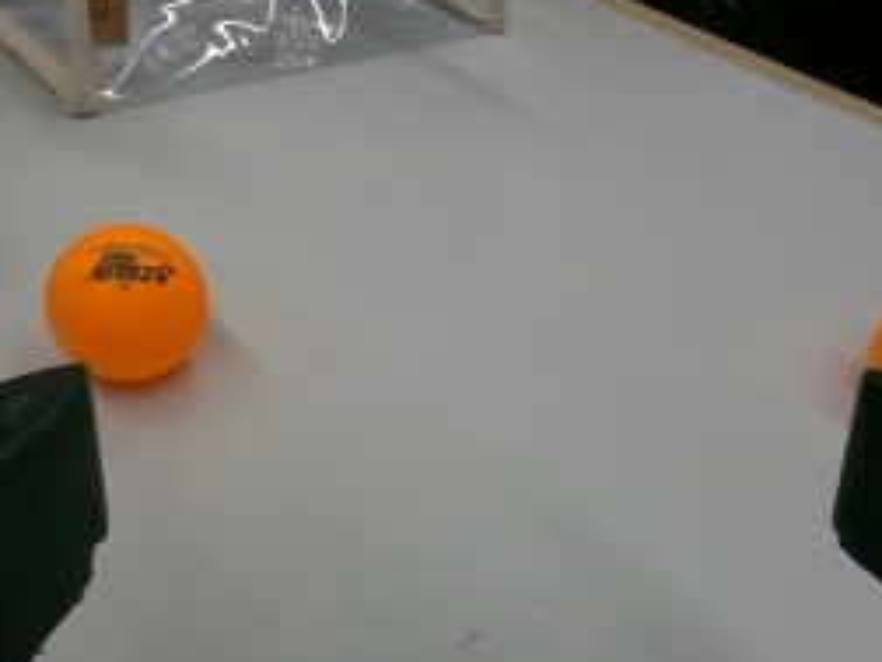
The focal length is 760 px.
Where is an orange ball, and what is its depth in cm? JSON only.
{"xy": [124, 285], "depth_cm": 17.8}
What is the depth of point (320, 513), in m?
0.183
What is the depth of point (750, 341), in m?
0.253
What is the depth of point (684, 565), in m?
0.185
